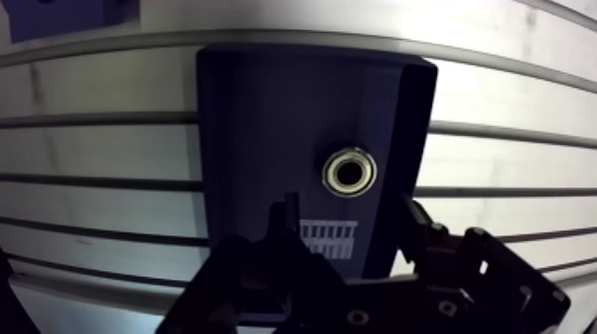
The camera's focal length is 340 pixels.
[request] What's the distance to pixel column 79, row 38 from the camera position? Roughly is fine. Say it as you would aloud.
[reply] seven inches
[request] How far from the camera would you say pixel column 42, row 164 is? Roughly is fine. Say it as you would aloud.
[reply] nine inches
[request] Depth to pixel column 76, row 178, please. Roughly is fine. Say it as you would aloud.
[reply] nine inches
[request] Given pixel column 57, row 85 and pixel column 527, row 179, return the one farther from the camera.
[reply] pixel column 527, row 179
